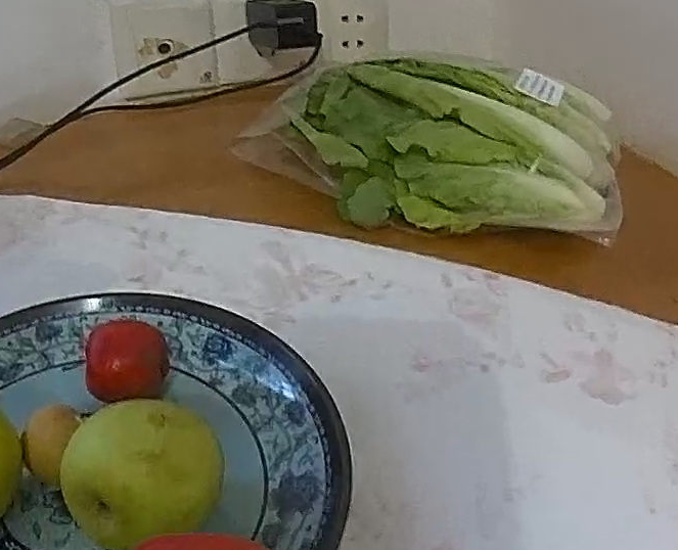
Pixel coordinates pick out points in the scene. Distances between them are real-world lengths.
Question: Measure pixel (2, 516) to pixel (574, 116), straight line.
Answer: 38.9 cm

Question: What's the z-distance of pixel (561, 401) from the camera?
Answer: 24.6 cm

Question: depth of pixel (392, 77)
Answer: 37.7 cm

Question: Depth of pixel (2, 516) from the viewer?
Answer: 16.8 cm

Question: Find the distance between pixel (371, 310) and the camera.
Answer: 28.6 cm

